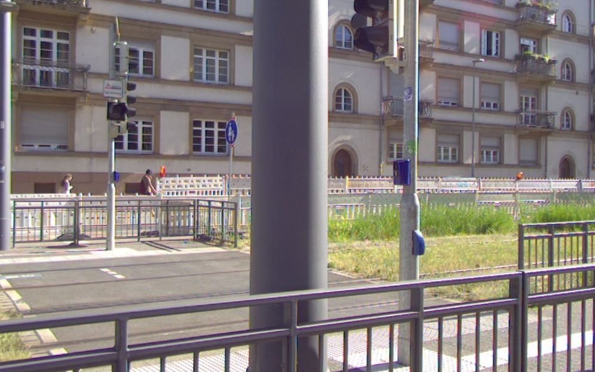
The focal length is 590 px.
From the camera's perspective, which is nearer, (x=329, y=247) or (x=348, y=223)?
(x=329, y=247)

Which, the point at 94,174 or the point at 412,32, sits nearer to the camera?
the point at 412,32

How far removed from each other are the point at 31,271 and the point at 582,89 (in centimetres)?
4176

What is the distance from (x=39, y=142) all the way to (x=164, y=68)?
606 centimetres

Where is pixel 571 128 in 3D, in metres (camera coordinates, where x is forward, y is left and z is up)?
(41.56, -18.63, 3.80)

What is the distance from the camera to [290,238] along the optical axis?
1386cm

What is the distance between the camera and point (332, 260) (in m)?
10.3

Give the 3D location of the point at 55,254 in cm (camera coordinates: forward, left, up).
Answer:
(1070, 445, -121)

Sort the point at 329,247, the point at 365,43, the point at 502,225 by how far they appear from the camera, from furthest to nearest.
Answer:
the point at 502,225, the point at 329,247, the point at 365,43

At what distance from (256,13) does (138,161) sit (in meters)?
23.5

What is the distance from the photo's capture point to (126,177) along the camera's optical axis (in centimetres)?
2491

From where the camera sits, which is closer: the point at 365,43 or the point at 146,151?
the point at 365,43

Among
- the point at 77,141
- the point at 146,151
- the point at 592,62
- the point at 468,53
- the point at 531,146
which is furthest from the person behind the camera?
the point at 592,62

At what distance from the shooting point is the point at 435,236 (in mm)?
14891

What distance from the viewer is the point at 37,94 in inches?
894

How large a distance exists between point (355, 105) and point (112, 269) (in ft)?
77.9

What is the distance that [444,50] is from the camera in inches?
1371

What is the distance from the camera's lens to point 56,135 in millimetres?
23340

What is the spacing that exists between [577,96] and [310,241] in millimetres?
35289

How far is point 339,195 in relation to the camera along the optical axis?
17.1 metres

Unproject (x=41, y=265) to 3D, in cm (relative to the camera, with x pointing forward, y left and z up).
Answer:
(955, 421, -125)

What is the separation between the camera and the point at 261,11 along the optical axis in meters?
2.50

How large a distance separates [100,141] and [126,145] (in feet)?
4.03
